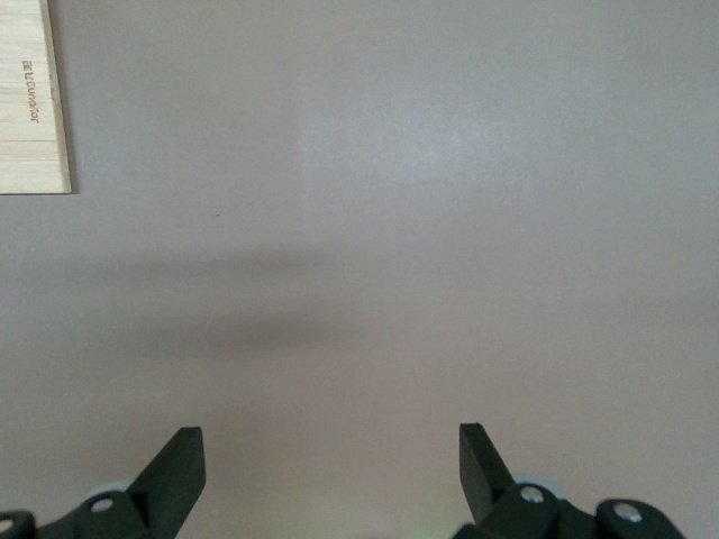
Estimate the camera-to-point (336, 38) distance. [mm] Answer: 537
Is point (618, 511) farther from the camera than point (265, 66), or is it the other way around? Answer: point (265, 66)
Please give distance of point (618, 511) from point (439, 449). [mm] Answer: 595
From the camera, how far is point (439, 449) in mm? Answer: 648
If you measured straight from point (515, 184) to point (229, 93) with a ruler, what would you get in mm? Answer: 388
